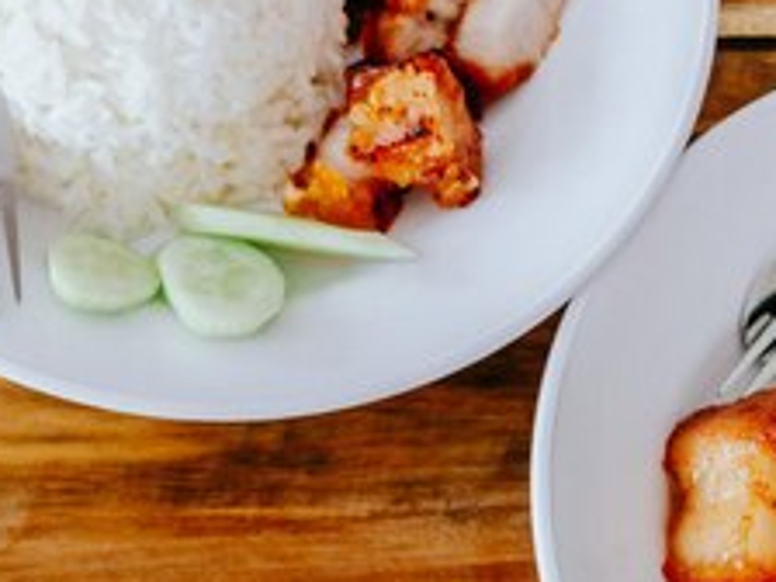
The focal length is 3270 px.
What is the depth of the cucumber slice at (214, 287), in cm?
71.8
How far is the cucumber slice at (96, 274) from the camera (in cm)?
72.0
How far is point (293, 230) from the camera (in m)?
0.725
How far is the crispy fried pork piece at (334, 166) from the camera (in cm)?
74.1
